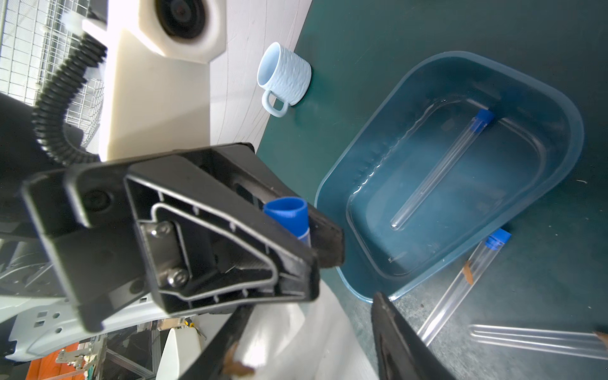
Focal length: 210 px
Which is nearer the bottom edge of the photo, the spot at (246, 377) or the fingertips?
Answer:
The spot at (246, 377).
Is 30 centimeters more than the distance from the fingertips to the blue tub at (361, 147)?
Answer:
Yep.
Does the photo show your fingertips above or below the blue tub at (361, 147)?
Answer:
Below.
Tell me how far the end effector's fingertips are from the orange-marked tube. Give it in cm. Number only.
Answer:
20.4
